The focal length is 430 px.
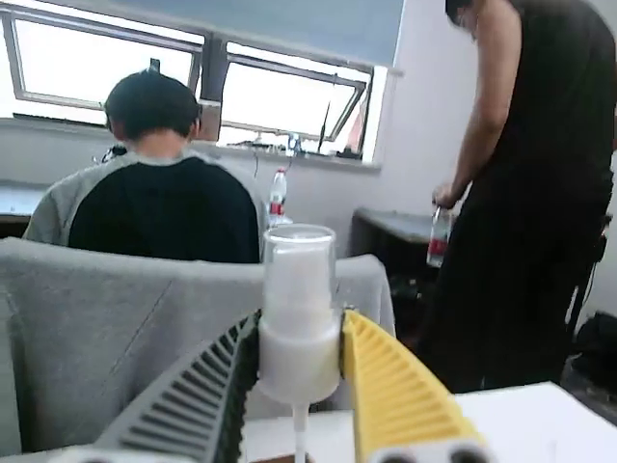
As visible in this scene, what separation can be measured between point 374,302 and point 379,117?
193.7 centimetres

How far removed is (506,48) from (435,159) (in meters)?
1.64

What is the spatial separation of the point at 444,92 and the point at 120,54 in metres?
1.67

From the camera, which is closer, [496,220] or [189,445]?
[189,445]

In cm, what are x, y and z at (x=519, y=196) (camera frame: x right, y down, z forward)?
(46.7, -8.2, 97.1)

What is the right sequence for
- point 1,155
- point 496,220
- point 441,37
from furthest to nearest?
point 441,37 → point 1,155 → point 496,220

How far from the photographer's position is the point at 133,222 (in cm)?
73.7

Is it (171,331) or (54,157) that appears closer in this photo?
(171,331)

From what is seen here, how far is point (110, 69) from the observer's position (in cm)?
198.7

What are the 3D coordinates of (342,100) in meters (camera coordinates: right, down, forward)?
(0.176, -0.692, 2.278)

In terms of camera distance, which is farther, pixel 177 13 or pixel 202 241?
pixel 177 13

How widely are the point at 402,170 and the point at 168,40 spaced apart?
135.9 cm

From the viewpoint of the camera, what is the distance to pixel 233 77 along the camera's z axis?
212.2 centimetres

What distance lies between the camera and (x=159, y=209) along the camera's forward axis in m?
0.76

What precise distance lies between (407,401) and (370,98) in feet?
7.78

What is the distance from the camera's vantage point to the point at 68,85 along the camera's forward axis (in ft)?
6.43

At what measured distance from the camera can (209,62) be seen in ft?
6.70

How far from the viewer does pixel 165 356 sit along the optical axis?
19.04 inches

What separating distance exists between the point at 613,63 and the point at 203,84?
1642 mm

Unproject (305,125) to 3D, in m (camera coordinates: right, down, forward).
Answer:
(-0.021, -0.560, 2.270)

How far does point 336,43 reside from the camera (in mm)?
2052

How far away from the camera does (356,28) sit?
2.05m

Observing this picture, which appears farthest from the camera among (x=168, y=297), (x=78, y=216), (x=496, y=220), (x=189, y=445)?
(x=496, y=220)
